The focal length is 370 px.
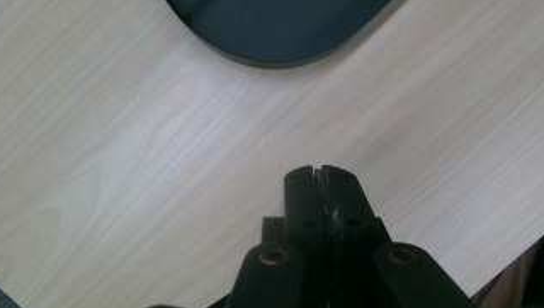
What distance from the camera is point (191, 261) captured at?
261 mm

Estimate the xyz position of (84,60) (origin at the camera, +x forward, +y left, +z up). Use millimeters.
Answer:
(251, 124, 62)

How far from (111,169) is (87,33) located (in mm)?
91

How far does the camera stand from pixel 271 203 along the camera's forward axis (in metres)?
0.26

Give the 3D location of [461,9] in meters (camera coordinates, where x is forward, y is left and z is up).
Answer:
(0.248, -0.127, 0.097)

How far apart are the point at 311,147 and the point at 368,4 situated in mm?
101

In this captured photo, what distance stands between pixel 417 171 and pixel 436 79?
6.4 centimetres

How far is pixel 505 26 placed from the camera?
9.81 inches

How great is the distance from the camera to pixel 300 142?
25.4 cm

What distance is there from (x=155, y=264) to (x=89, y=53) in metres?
0.15

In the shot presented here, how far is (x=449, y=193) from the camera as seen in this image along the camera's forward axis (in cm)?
25.7

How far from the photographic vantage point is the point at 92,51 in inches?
9.86

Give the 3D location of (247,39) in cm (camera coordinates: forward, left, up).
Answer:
(24.9, 1.6, 7.5)

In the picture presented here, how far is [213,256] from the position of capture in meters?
0.26

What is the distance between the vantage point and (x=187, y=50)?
0.25 meters

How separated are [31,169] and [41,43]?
0.08m

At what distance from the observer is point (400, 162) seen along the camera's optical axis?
25.5 cm

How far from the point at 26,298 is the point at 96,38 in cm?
19.1
